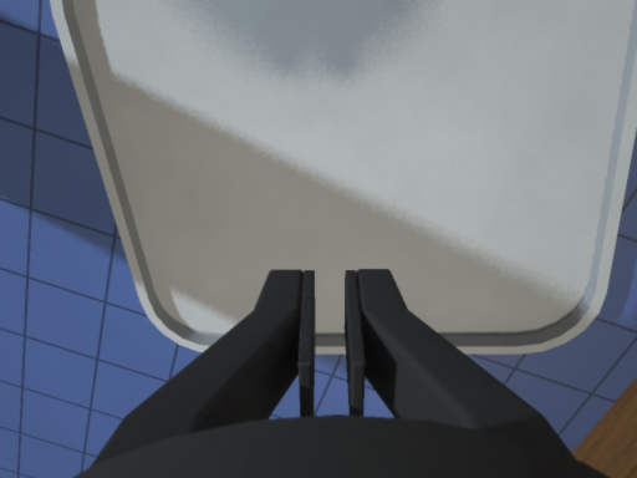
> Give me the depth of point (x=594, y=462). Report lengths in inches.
48.9in or so.
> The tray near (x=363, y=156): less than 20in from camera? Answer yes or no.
yes
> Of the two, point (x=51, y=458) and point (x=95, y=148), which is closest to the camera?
Point (x=95, y=148) is in front.
